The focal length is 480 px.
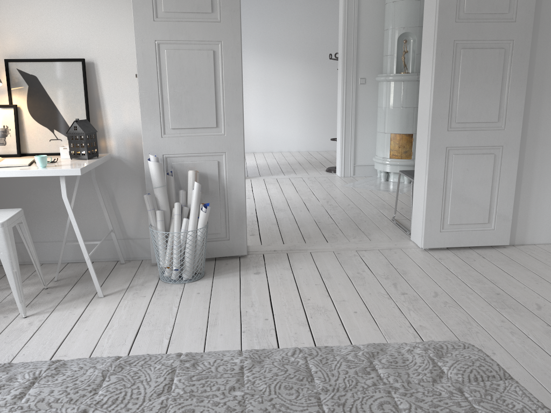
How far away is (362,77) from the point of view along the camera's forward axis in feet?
20.5

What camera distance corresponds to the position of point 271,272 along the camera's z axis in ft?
10.4

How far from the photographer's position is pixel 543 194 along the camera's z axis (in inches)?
141

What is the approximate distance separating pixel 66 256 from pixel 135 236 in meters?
0.51

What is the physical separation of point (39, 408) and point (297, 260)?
101 inches

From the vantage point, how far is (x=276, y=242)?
12.5 feet

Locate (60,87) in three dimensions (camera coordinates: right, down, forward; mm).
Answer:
(-1386, -758, 3077)

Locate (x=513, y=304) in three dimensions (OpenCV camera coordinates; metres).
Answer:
(1.33, 0.56, 2.66)

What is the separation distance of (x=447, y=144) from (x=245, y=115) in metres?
6.02

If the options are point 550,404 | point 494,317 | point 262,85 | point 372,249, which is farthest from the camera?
point 262,85

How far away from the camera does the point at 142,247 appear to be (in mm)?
3429

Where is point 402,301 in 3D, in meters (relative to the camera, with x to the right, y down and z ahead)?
(0.72, 0.55, 2.72)

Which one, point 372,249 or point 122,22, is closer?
point 122,22

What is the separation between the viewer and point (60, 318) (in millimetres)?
2565

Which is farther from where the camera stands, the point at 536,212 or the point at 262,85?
the point at 262,85

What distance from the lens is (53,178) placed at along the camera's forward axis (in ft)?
10.7

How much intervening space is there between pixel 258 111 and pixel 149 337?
7.06 metres

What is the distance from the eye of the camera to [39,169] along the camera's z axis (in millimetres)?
2600

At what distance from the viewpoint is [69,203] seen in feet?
8.77

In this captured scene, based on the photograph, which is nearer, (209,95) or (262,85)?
(209,95)

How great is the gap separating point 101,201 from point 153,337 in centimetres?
127

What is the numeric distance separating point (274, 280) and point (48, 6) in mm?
2247

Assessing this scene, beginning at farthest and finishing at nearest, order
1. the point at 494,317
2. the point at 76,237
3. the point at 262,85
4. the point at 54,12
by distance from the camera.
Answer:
the point at 262,85
the point at 76,237
the point at 54,12
the point at 494,317
